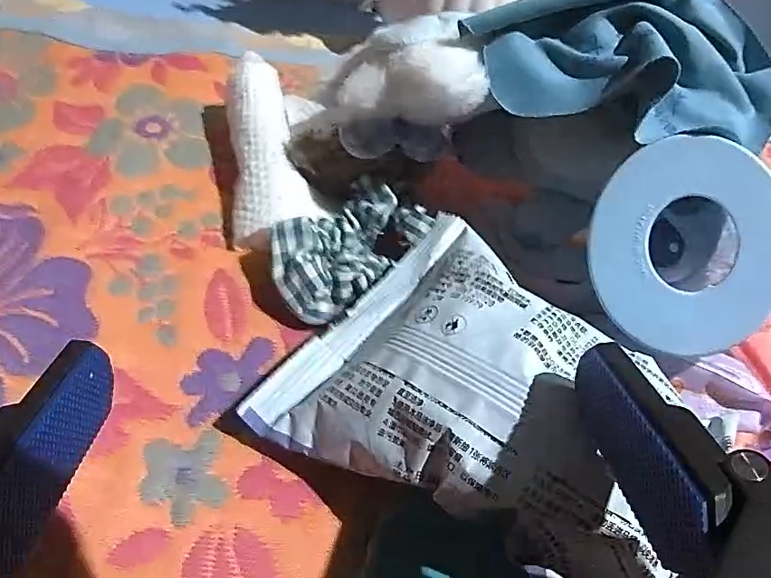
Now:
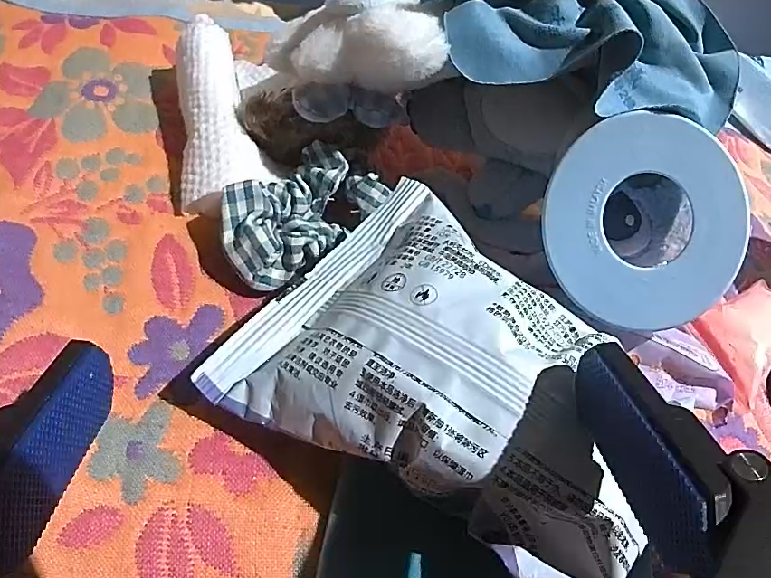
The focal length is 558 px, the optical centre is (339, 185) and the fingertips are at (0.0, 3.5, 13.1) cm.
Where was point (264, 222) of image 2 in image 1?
[313, 257]
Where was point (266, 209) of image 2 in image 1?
[315, 244]
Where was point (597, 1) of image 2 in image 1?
[634, 27]
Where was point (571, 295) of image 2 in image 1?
[616, 322]
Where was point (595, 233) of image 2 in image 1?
[641, 260]
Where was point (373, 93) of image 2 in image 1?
[419, 127]
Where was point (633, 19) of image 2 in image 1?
[670, 44]
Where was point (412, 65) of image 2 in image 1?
[453, 101]
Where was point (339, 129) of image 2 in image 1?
[387, 164]
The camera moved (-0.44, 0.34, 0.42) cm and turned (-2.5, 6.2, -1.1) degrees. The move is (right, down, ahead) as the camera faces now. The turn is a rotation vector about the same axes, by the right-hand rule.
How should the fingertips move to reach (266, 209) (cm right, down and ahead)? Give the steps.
Match in image 1: (315, 244)
Lens distortion: too large to triangulate
Depth: about 17.7 cm
Right of the camera = (x - centre x) * depth / focal length = (266 - 339) * 17.7 / 558 = -2.3 cm
Down from the camera = (y - centre y) * depth / focal length = (209 - 185) * 17.7 / 558 = 0.8 cm
Offset = (right, down, depth) - fingertips = (-2.3, 0.8, 17.7) - (0.0, 3.5, 13.1) = (-2.3, -2.7, 4.6) cm
Is that point where the fingertips would close? no
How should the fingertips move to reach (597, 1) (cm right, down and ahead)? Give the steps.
Match in image 1: (634, 27)
Lens distortion: too large to triangulate
Depth: about 16.3 cm
Right of the camera: about 8.5 cm
Down from the camera: about -6.1 cm
Offset = (right, down, depth) - fingertips = (8.5, -6.1, 16.3) - (0.0, 3.5, 13.1) = (8.5, -9.6, 3.2) cm
Is that point where the fingertips would close? no
